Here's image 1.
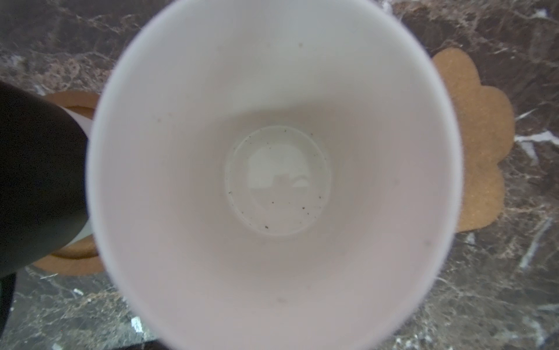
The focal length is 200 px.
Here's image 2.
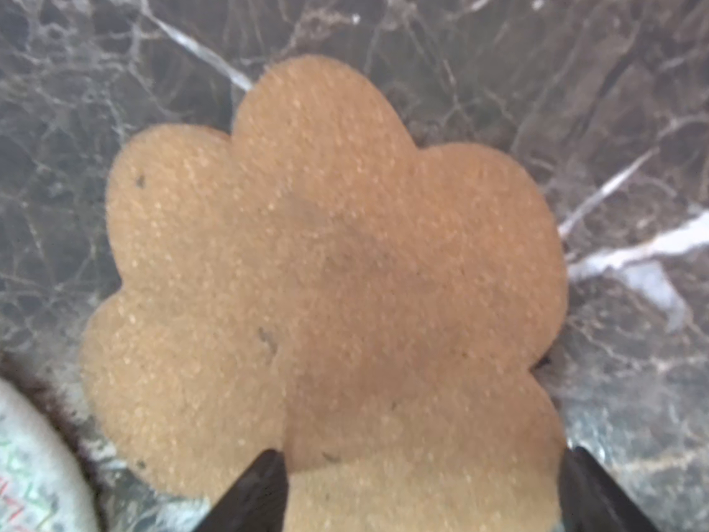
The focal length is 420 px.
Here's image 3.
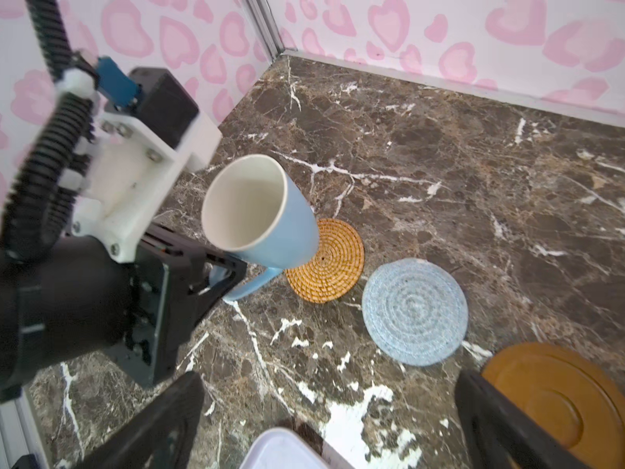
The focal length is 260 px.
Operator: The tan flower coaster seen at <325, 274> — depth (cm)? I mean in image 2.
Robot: 9.9
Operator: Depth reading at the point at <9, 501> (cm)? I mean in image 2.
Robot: 12.7
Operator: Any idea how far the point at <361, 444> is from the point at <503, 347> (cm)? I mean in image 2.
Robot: 4.0
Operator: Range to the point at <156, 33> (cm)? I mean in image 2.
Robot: 10.2
